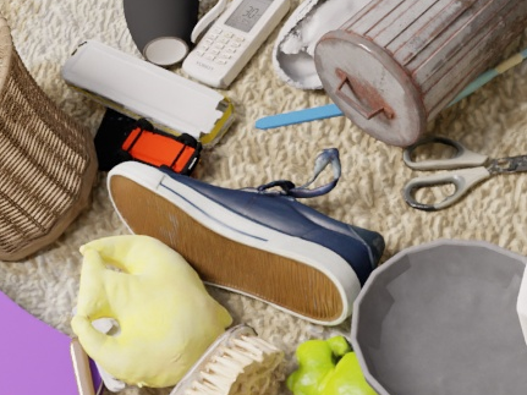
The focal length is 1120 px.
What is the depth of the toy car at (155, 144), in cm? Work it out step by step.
Opposite edges: (124, 137), (199, 159)
Real size parallel to the image plane ≈ 8.2 cm
Apparent size = √((199 − 124)² + (159 − 137)²) = 78 px
Depth = focal length × real size / apparent size = 1120 × 8.2 / 78 = 117.7 cm
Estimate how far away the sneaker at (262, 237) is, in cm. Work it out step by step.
Opposite edges: (107, 189), (341, 173)
Real size parallel to the image plane ≈ 22.4 cm
Apparent size = √((341 − 107)² + (189 − 173)²) = 235 px
Depth = focal length × real size / apparent size = 1120 × 22.4 / 235 = 106.8 cm
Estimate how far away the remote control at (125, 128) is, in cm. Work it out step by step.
Opposite edges: (106, 106), (106, 172)
Real size parallel to the image plane ≈ 7.4 cm
Apparent size = 172 − 106 = 66 px
Depth = focal length × real size / apparent size = 1120 × 7.4 / 66 = 125.6 cm
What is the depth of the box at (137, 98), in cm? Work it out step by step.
Opposite edges: (65, 61), (227, 128)
Real size parallel to the image plane ≈ 19.2 cm
Apparent size = √((227 − 65)² + (128 − 61)²) = 175 px
Depth = focal length × real size / apparent size = 1120 × 19.2 / 175 = 122.9 cm
